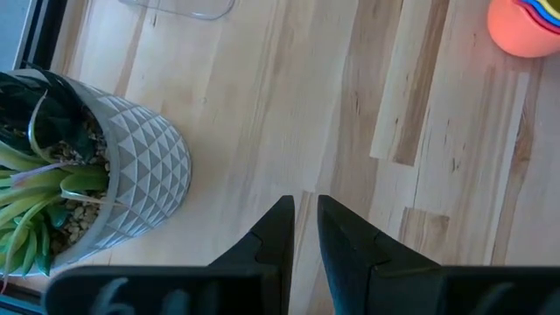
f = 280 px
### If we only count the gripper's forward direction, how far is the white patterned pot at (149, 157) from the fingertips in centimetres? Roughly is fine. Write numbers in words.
ten centimetres

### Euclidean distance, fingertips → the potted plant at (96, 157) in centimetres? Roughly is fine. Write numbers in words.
fifteen centimetres

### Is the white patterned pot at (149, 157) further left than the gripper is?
yes

